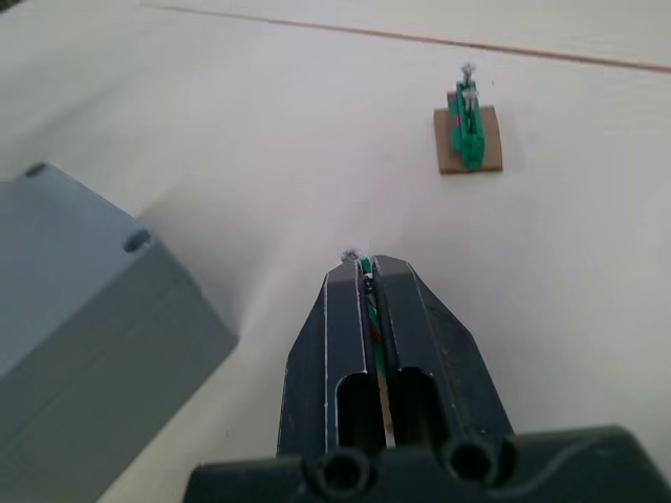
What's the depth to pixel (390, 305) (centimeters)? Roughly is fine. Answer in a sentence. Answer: The camera is separated from pixel (390, 305) by 8 cm.
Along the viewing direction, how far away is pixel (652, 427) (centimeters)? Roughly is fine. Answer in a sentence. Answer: The distance between the lens and pixel (652, 427) is 11 cm.
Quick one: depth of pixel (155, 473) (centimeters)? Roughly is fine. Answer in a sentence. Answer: The photo places pixel (155, 473) at a depth of 12 cm.
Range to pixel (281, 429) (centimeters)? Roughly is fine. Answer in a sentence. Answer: The z-distance from the camera to pixel (281, 429) is 6 cm.
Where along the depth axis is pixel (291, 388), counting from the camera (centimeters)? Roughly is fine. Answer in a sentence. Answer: The range from the camera to pixel (291, 388) is 7 cm.
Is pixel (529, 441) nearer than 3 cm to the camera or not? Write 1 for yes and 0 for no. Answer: 0
